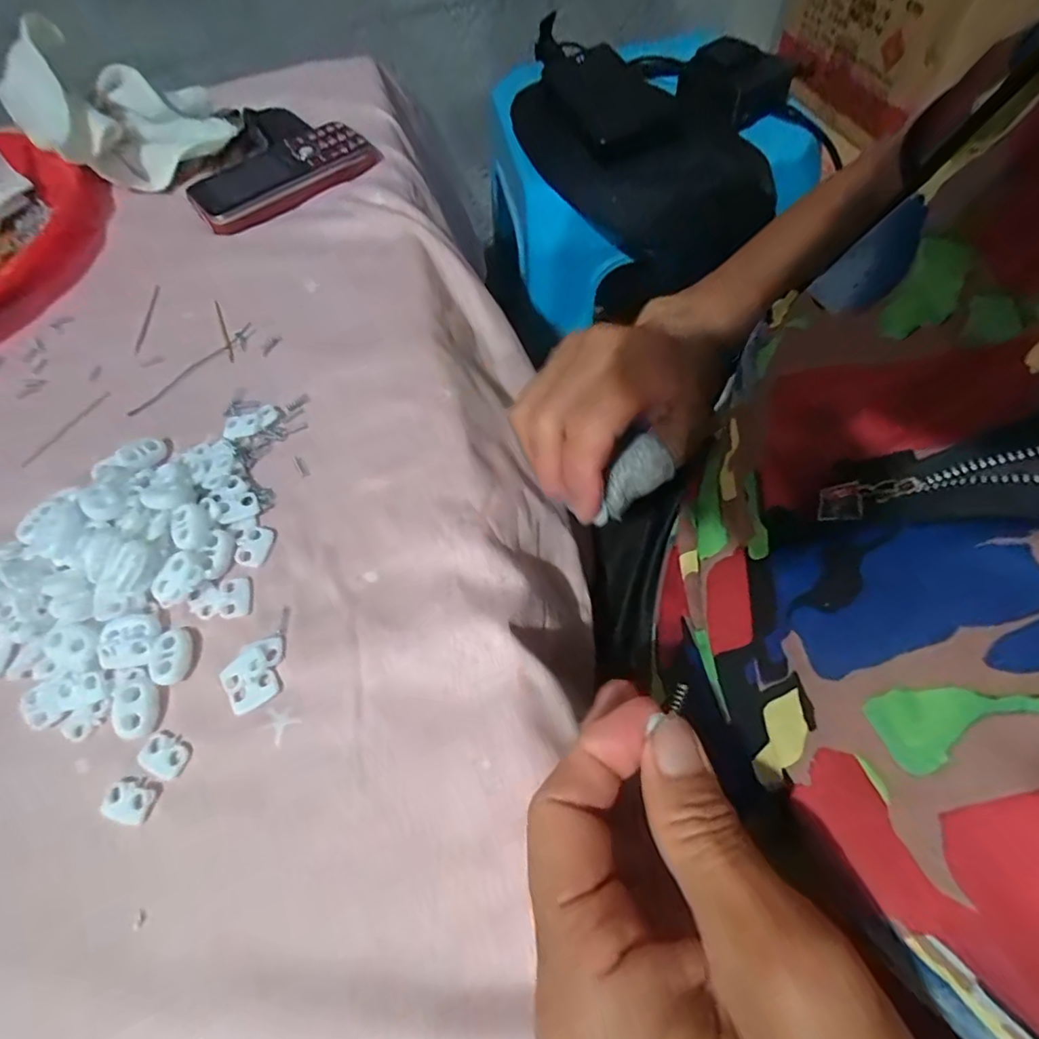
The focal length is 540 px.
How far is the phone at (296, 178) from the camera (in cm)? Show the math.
Opposite edges: (201, 216), (363, 135)
Physical size parallel to the image plane ≈ 12.3 cm
Size in pixels = √((363 - 201)² + (216 - 135)²) = 181 px
Distance from the camera = focal length × physical size / size in pixels = 540 × 12.3 / 181 = 36.7 cm
